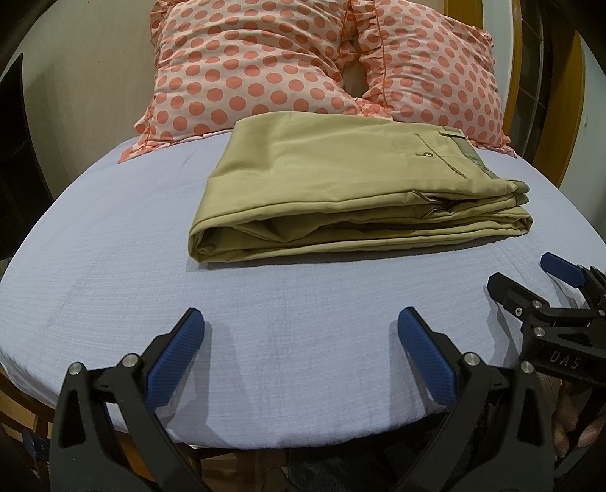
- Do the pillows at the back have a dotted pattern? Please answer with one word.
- Yes
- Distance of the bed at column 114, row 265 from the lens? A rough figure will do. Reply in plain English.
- Its depth is about 0.14 meters.
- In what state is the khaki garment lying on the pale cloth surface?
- Neatly folded
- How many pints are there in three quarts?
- There are six pints in three quarts.
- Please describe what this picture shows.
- A folded khaki garment lies on a surface covered with pale cloth, with polka-dot pillows behind it and black gripper fingers with blue pads in the foreground.
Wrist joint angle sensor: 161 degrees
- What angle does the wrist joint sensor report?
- 161 degrees
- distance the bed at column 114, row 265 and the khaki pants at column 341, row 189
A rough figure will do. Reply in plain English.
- I get 0.18 meters.
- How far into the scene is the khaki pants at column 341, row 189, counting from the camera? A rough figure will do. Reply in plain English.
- I'd say 0.14 meters.
